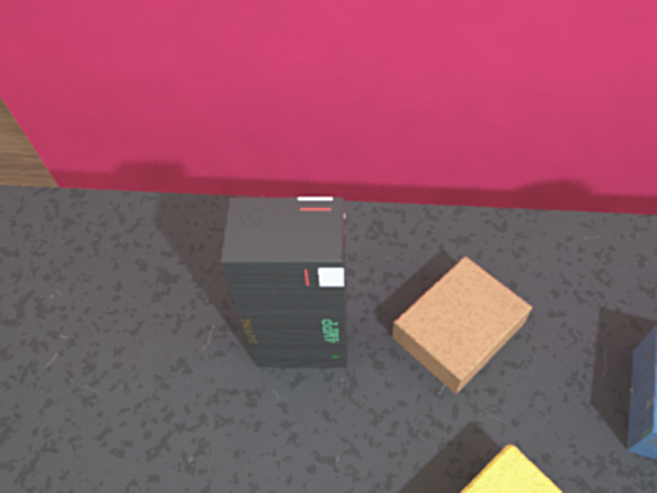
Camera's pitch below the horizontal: 56 deg
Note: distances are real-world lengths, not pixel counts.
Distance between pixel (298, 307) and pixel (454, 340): 10.6 cm
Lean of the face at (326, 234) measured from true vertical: 90 deg
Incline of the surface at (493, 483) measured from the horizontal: 0 deg
